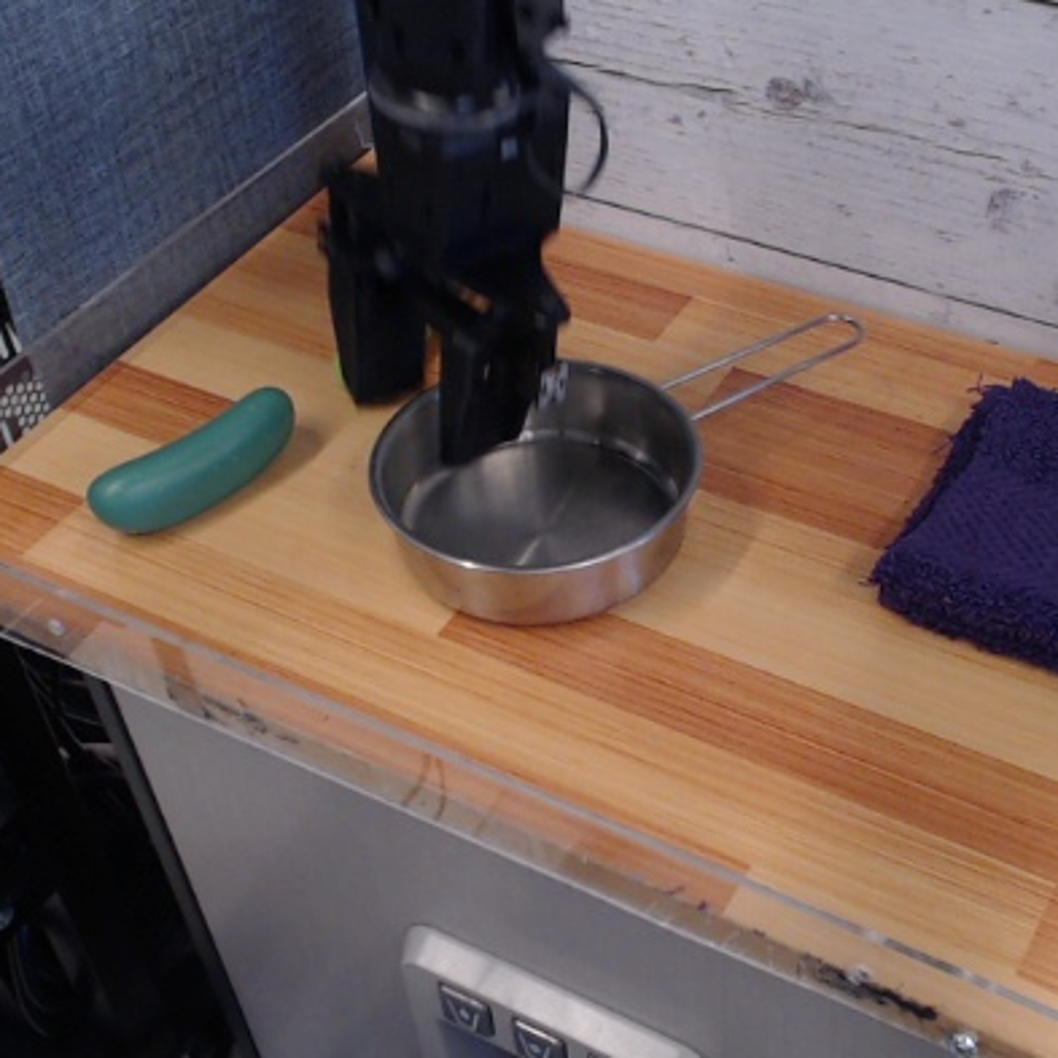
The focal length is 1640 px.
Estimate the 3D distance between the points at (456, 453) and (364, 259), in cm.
6.4
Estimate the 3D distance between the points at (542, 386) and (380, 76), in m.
0.091
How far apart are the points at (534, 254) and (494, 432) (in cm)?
5.7
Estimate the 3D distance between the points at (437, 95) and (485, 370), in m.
0.075
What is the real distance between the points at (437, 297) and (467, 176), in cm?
4.2
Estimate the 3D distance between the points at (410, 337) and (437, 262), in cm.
6.1
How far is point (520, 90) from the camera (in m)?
0.441
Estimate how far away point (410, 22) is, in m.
0.418
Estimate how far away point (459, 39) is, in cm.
41.7
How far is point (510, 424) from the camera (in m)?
0.491
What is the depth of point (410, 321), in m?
0.505
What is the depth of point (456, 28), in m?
0.415
